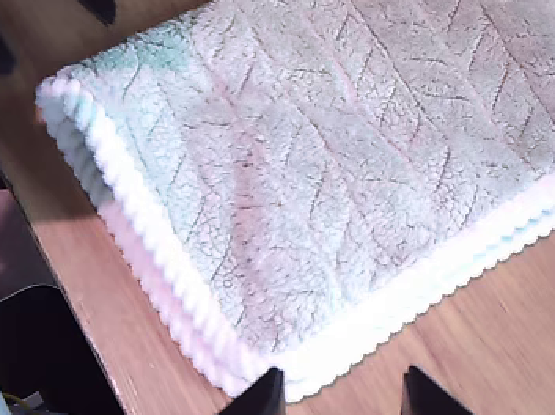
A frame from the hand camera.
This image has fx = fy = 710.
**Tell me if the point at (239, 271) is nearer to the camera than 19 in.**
yes

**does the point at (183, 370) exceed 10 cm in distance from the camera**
yes

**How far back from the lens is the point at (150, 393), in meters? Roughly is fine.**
0.22

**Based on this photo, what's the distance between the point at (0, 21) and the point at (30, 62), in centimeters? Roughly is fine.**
2

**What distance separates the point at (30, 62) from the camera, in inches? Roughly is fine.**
11

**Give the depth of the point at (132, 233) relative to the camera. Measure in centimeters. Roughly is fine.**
24

